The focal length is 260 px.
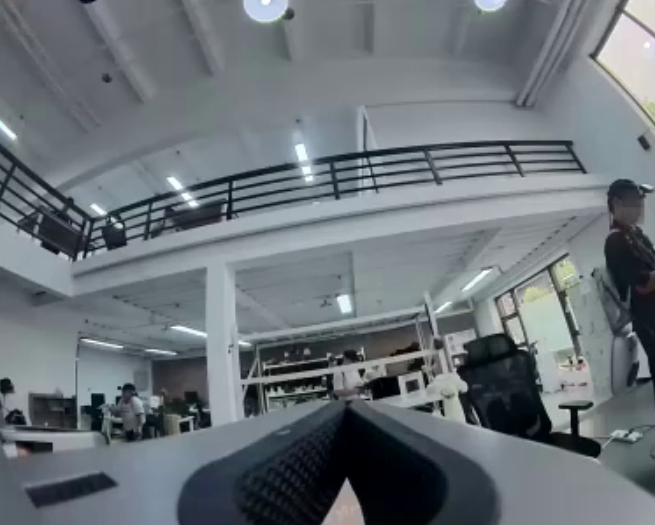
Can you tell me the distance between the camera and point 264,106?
4048mm

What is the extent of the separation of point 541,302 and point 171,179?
28.233 ft

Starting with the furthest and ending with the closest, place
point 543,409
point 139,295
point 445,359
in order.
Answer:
point 139,295 → point 445,359 → point 543,409

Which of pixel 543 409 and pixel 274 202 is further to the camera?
pixel 274 202

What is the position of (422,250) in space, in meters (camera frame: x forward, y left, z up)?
(3.630, -1.353, 0.182)

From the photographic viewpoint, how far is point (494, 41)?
343.3 centimetres

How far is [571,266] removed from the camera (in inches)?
138.51

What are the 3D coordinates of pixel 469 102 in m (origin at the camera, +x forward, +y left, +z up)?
(3.779, -2.380, 2.775)

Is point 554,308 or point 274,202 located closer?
point 274,202

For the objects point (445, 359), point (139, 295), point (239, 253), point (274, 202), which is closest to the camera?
point (445, 359)

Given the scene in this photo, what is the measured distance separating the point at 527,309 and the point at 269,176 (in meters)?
5.699

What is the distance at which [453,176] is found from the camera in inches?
120.93

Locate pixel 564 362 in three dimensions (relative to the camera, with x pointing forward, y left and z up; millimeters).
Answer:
(3705, -4474, -1890)

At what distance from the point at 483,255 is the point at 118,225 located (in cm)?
578.1

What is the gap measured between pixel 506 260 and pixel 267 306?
186.33 inches

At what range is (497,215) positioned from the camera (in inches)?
100.13

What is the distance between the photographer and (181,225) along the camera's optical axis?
317.6cm

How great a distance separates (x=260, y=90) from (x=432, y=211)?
3.684 metres

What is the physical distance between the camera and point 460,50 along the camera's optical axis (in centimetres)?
369.6

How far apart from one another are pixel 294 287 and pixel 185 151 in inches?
161.76

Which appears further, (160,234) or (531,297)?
(531,297)

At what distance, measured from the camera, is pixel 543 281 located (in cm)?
424.2

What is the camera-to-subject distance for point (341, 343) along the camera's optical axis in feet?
21.394
